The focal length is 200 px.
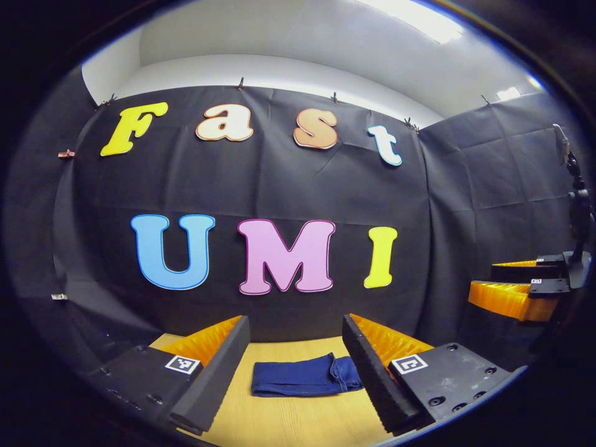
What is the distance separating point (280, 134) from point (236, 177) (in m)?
0.265

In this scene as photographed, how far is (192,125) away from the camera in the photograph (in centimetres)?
60.9

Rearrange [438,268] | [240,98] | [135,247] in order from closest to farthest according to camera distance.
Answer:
1. [135,247]
2. [240,98]
3. [438,268]

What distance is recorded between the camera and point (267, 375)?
0.481 m

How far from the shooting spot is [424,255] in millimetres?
856

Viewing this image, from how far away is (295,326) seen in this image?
712mm

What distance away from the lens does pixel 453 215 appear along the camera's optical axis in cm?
78.6

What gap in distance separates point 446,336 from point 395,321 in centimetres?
33.7

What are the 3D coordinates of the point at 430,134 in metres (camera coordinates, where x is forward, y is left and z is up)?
(0.909, -0.818, 0.632)

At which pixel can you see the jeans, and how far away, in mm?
(305,375), 480 mm

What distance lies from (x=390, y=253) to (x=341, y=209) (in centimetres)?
32.1

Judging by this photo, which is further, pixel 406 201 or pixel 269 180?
pixel 406 201

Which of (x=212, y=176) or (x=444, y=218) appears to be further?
(x=444, y=218)

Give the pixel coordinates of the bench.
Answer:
[298,422]

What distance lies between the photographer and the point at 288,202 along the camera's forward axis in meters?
0.691

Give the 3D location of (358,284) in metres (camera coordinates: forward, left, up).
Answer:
(0.754, -0.249, -0.281)

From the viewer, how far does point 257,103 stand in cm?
68.5

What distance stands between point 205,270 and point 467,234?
1.160 meters

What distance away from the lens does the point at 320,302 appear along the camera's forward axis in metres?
0.720
